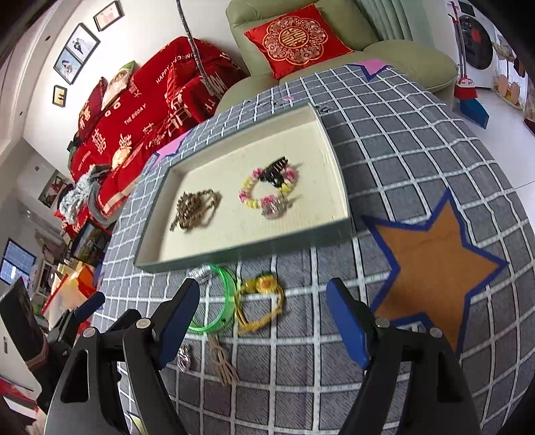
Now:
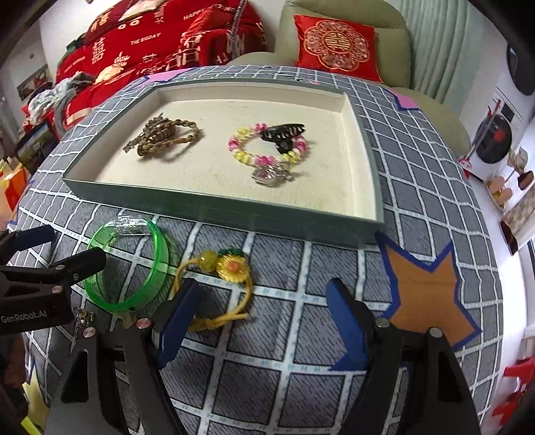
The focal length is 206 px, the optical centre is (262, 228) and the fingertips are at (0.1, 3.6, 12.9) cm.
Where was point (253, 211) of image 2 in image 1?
[271, 241]
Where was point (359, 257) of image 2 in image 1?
[354, 244]
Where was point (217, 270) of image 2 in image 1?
[257, 289]
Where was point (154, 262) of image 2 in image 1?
[226, 296]
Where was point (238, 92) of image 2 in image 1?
[232, 144]
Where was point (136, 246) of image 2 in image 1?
[205, 290]
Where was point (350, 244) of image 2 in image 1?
[345, 237]
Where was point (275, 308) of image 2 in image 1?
[300, 301]
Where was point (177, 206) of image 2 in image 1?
[223, 256]
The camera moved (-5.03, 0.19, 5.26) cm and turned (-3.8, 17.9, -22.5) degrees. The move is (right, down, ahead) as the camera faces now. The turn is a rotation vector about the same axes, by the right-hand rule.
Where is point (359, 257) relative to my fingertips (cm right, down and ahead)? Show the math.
Same point in image 1: (354, 244)
Lens distortion: small
Corrected for the turn = (354, 244) rotated by (3.8, -17.9, 22.5) degrees = (276, 249)
Parallax in x = 276 - 359 = -83 px
Pixels from centre = 276 - 262 = 14 px
Depth = (focal length · move right - pixels from centre · move ahead) / parallax = (206 · (-5.03) - 14 · 5.26) / (-83) = (-1036.18 - 73.64) / (-83) = -1109.82 / (-83) = 13.4 cm
Right of the camera ≈ 6.9 cm
Down from the camera ≈ 2.0 cm
From the fingertips = (right, down, depth) - fingertips = (6.9, 2.0, 13.4) - (0.1, 3.6, 12.9) = (6.8, -1.6, 0.5) cm
Between the fingers? no
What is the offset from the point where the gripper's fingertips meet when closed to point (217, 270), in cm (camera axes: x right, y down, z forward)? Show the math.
Same point in image 1: (257, 289)
Lens distortion: small
Corrected for the turn = (257, 289) rotated by (3.8, -17.9, 22.5) degrees = (170, 259)
Parallax in x = 170 - 217 = -47 px
Pixels from centre = 170 - 262 = -92 px
Depth = (focal length · move right - pixels from centre · move ahead) / parallax = (206 · (-5.03) - (-92) · 5.26) / (-47) = (-1036.18 - (-483.92)) / (-47) = -552.26 / (-47) = 11.8 cm
Right of the camera = (x - centre x) · depth / focal length = (217 - 262) · 11.8 / 206 = -2.6 cm
Down from the camera = (y - centre y) · depth / focal length = (270 - 228) · 11.8 / 206 = 2.4 cm
From the fingertips = (right, down, depth) - fingertips = (-2.6, 2.4, 11.8) - (0.1, 3.6, 12.9) = (-2.7, -1.2, -1.1) cm
Between the fingers? maybe
